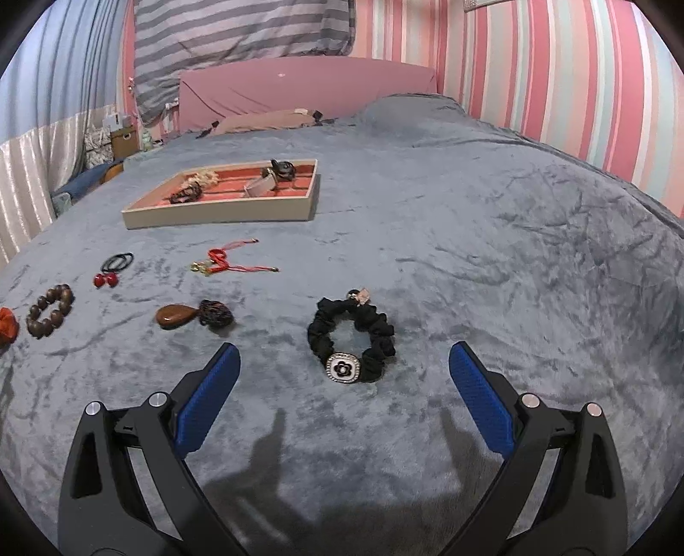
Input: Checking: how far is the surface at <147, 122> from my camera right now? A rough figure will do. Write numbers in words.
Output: five feet
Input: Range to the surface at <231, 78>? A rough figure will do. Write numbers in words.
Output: five feet
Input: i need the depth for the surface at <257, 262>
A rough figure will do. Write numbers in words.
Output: one foot
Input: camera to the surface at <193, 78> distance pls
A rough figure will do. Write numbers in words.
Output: four feet
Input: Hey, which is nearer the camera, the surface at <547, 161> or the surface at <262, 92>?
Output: the surface at <547, 161>
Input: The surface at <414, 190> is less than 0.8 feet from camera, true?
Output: no
